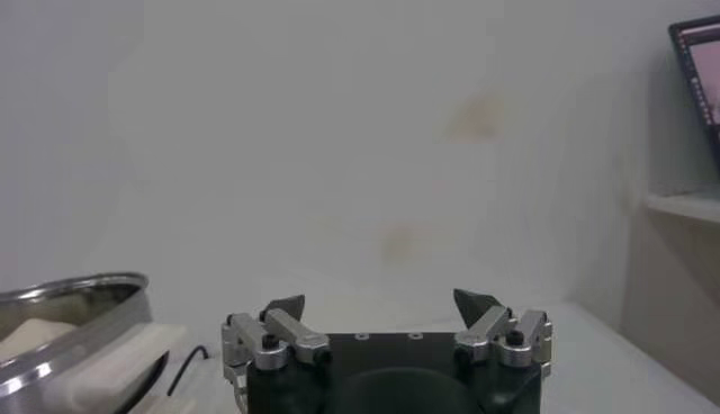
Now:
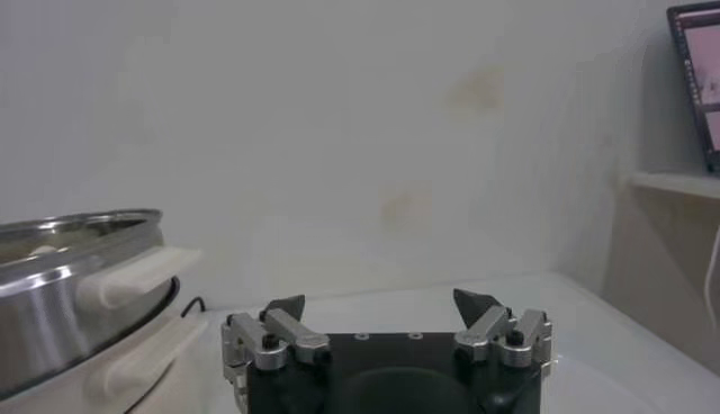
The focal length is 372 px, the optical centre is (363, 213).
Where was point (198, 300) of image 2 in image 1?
[200, 349]
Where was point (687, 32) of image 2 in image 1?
[692, 48]
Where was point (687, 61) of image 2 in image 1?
[695, 79]
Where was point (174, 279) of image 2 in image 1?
[164, 355]
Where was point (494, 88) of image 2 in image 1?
[493, 117]
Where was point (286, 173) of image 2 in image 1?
[283, 216]
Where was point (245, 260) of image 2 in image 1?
[246, 306]
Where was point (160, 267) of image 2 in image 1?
[142, 350]
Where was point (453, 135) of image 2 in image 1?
[454, 168]
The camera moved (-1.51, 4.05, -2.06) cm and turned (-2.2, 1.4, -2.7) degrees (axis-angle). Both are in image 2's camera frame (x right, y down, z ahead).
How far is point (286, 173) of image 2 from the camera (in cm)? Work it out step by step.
Match in image 1: (283, 216)
Lens distortion: small
With the camera's turn undone = (283, 216) rotated by (2.2, -1.4, 2.7) degrees = (274, 198)
Disparity in y = 198 - 173 = 25 px
Pixels from centre = 198 - 213 = -15 px
Depth = (focal length * move down - pixels from centre * move ahead) / disparity = (372 * 4.05 - (-15) * (-2.06)) / 25 = (1506.6 - 30.9) / 25 = 1475.7 / 25 = 59.0 cm
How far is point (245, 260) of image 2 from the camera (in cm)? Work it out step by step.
Match in image 1: (246, 306)
Lens distortion: small
With the camera's turn undone = (246, 306) rotated by (2.2, -1.4, 2.7) degrees = (233, 286)
Disparity in y = 286 - 260 = 26 px
Pixels from centre = 286 - 213 = 73 px
Depth = (focal length * move down - pixels from centre * move ahead) / disparity = (372 * 4.05 - 73 * (-2.06)) / 26 = (1506.6 - (-150.38)) / 26 = 1656.98 / 26 = 63.7 cm
